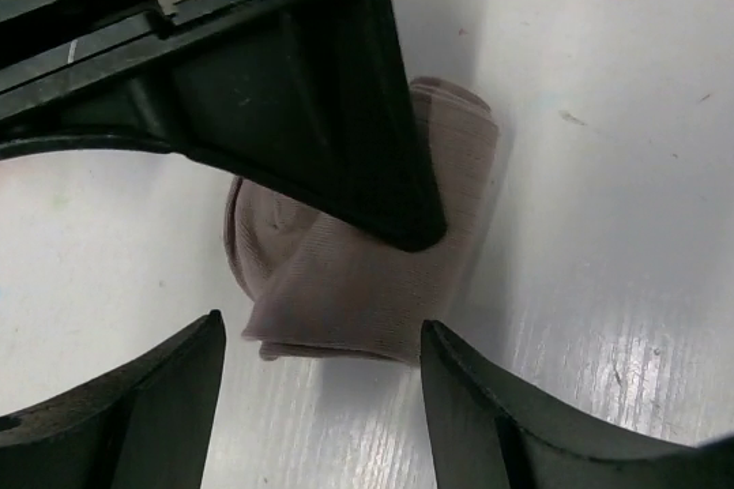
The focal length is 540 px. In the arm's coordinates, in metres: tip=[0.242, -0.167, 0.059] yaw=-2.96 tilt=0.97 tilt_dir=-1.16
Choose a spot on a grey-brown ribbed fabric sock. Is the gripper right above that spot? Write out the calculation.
Grey-brown ribbed fabric sock: at (334, 290)
Going straight down, the gripper lands at: (337, 326)
Error right in the picture ≈ -0.001 m
Error up in the picture ≈ 0.010 m
Picture right, in the arm's axes = (cos(yaw), sin(yaw)) = (cos(-2.96), sin(-2.96)) = (-0.984, -0.181)
Picture up, in the arm's axes = (-sin(yaw), cos(yaw)) = (0.181, -0.984)
Move = error right × picture right + error up × picture up = -0.001 × (-0.984, -0.181) + 0.010 × (0.181, -0.984) = (0.003, -0.010) m
Target = tip + move = (0.242, -0.167) + (0.003, -0.010) = (0.245, -0.177) m
Length of the move = √(0.003² + (-0.010)²) = 0.010 m
Lined up (within 0.02 m)? 0.010 < 0.02, so yes
